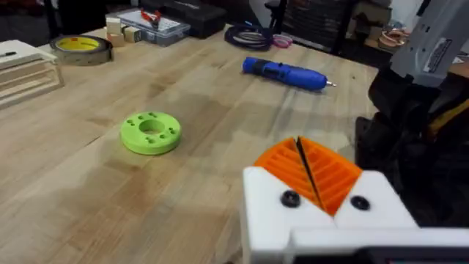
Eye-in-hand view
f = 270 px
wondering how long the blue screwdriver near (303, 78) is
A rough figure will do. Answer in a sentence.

I'd put the blue screwdriver near (303, 78) at 248 mm.

